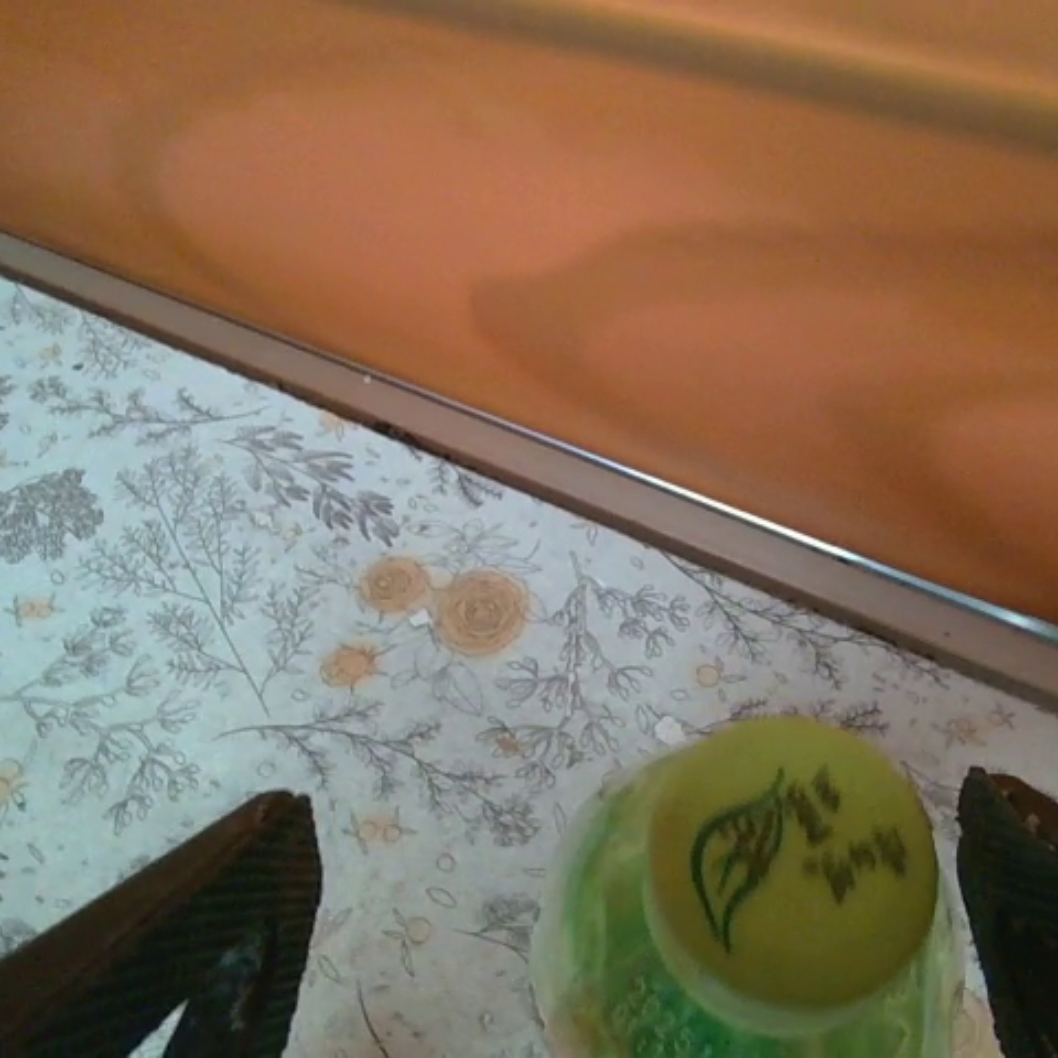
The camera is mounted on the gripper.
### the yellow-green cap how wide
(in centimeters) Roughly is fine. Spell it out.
Three centimetres.

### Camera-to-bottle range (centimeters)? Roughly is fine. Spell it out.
Eight centimetres.

